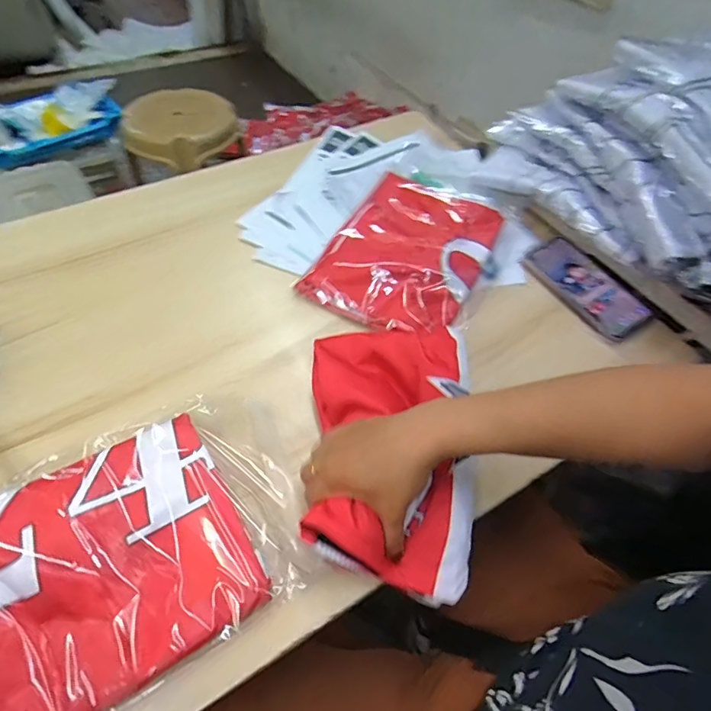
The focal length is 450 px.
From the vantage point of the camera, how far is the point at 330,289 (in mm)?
555

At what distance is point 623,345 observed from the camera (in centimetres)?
54.2

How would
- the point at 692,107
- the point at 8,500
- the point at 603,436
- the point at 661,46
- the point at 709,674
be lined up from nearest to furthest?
the point at 709,674
the point at 603,436
the point at 8,500
the point at 692,107
the point at 661,46

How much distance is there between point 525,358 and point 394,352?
18.8cm

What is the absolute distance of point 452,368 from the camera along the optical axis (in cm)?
43.9

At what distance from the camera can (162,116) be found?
134.7 cm

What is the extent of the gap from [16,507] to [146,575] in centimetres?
12.0

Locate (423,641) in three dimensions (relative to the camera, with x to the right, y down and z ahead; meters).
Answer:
(0.071, 0.299, 0.475)

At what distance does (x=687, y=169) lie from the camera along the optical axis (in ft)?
1.542

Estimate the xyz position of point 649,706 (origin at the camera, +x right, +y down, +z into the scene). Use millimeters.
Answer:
(128, 152, 197)

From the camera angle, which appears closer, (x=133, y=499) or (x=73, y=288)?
(x=133, y=499)

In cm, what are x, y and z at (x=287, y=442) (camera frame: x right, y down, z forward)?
(-6.8, 8.6, 45.1)

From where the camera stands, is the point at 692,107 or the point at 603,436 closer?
the point at 603,436

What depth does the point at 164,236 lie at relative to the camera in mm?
574

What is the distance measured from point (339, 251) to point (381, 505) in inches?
13.03

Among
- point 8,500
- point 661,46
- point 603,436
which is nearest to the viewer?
point 603,436

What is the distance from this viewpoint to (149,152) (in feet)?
4.112

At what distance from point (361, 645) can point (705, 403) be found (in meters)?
0.429

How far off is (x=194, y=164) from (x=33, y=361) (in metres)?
1.032

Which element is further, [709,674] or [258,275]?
[258,275]

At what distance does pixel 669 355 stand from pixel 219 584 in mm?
538

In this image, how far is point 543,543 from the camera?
0.517 meters

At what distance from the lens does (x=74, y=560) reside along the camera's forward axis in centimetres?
35.8
